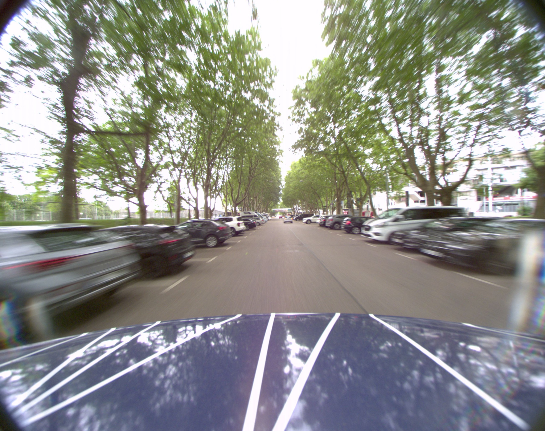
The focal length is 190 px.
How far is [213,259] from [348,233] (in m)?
11.5

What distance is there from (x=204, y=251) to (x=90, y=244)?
21.0 ft

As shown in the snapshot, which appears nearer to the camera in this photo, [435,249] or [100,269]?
[100,269]

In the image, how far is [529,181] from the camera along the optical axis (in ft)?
87.5

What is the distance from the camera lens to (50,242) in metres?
2.95

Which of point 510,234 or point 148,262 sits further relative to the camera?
point 510,234

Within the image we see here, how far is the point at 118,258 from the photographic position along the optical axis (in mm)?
3591

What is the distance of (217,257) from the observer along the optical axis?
806cm

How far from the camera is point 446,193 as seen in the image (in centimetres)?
1998

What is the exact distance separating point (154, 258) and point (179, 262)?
0.66 metres

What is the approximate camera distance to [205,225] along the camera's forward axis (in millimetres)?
10074

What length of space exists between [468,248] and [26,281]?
8460 mm

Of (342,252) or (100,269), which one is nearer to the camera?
(100,269)

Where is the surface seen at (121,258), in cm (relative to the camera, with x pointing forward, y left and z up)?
(369, 293, -79)

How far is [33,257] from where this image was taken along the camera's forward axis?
2.66 metres

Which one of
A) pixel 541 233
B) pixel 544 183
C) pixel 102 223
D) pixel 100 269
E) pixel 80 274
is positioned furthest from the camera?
pixel 102 223

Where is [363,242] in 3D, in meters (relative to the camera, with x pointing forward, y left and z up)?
(10.88, -5.12, -1.40)

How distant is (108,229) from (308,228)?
21.3 m

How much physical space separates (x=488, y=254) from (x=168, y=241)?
8.23 m

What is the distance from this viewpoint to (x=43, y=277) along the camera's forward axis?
2.50 m

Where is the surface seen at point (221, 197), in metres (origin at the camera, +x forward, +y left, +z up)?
(56.20, 15.31, 5.95)

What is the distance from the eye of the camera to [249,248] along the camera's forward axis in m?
9.92

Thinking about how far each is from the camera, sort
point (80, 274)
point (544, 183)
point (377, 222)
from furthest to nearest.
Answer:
point (544, 183), point (377, 222), point (80, 274)
